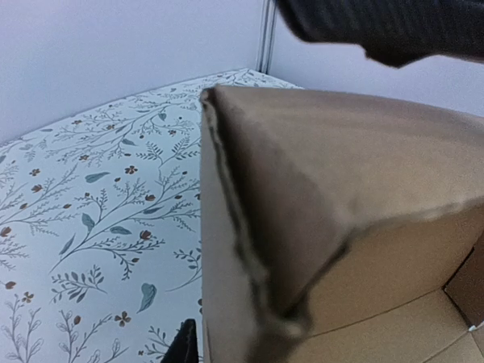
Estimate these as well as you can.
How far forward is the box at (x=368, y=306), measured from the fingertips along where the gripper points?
0.064 metres
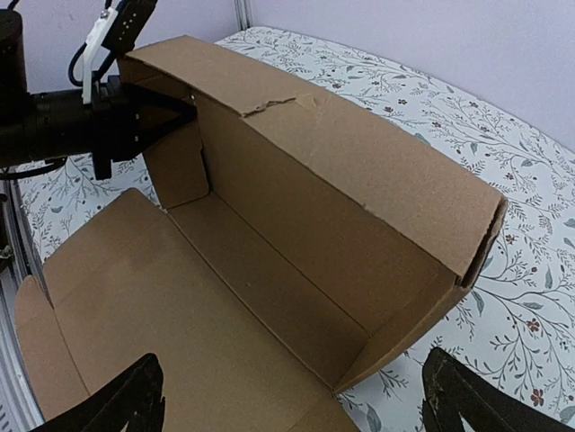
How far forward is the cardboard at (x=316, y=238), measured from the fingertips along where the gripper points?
0.145 metres
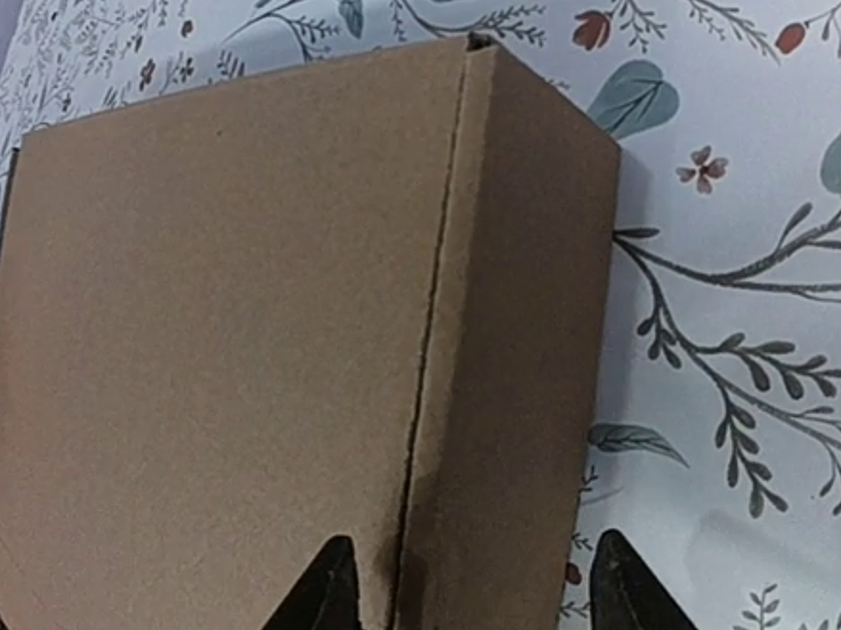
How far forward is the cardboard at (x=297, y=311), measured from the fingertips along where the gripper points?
0.040 metres
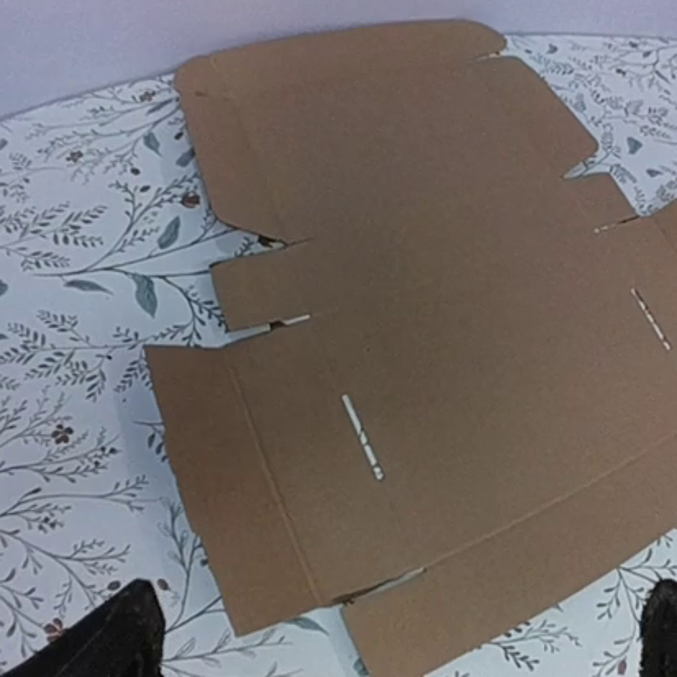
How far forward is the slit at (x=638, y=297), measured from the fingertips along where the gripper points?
0.349 metres
